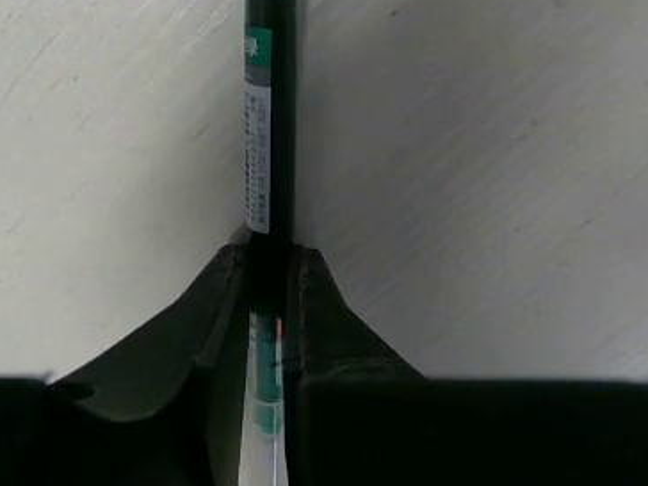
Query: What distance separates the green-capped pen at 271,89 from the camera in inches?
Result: The camera is 5.0 inches from the green-capped pen at 271,89.
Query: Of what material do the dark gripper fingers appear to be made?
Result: Black plastic or rubber
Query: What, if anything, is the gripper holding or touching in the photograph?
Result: The gripper is holding a dark pen with green parts and a white printed label between its fingers.
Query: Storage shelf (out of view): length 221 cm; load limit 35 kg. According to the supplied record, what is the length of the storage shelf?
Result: The storage shelf has a recorded length of 221 cm.
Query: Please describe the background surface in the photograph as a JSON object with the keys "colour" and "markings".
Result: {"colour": "pale grey", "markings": "faint streaks and small specks"}
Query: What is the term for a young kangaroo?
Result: A joey
